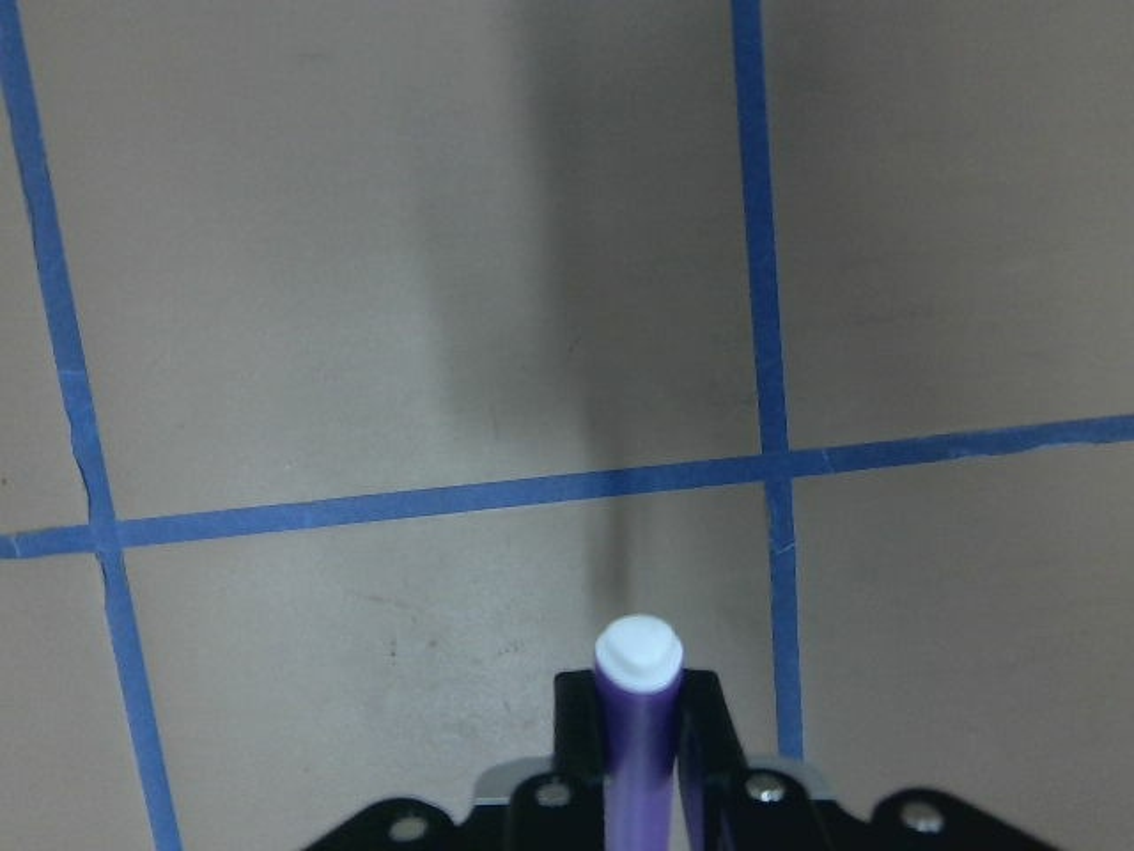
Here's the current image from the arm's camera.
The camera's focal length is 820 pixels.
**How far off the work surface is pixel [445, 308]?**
0.0 centimeters

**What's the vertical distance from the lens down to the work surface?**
28.7 centimeters

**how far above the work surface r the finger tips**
14.1 centimeters

